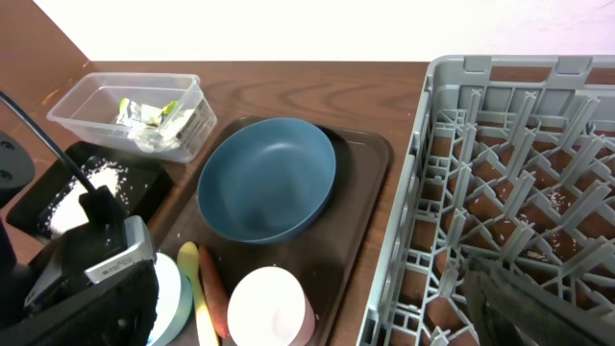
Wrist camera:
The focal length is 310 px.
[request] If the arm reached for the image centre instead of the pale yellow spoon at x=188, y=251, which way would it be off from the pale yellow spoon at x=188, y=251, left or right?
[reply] Right
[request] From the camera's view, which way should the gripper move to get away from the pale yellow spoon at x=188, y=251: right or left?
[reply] Right
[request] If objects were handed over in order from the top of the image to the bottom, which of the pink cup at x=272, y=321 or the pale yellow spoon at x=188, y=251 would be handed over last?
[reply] The pink cup
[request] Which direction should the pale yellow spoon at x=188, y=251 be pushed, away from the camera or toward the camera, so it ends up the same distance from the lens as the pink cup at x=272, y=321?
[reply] Toward the camera
